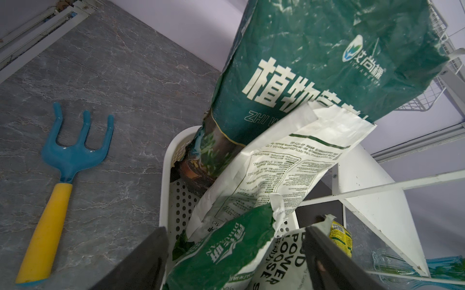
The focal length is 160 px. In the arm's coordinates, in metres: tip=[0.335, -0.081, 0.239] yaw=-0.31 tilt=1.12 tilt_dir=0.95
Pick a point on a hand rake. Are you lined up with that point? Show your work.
Hand rake: at (73, 155)
Spot straight below the gripper: (157, 246)
Gap right in the picture ~ -0.145 m
Gap up in the picture ~ 0.105 m
Picture right, in the arm's axes = (cos(yaw), sin(yaw)) = (cos(-0.31), sin(-0.31)) = (0.952, -0.305)
Picture up, in the arm's axes = (-sin(yaw), cos(yaw)) = (0.305, 0.952)
Move = gap right * picture right + gap up * picture up = -0.145 * (0.952, -0.305) + 0.105 * (0.305, 0.952) = (-0.106, 0.144) m
Goal = tip + move = (0.335, -0.081) + (-0.106, 0.144) = (0.229, 0.063) m
Length of the move = sqrt((-0.106)**2 + 0.144**2) = 0.179 m
Lined up (within 0.02 m)? 0.179 >= 0.02, so no
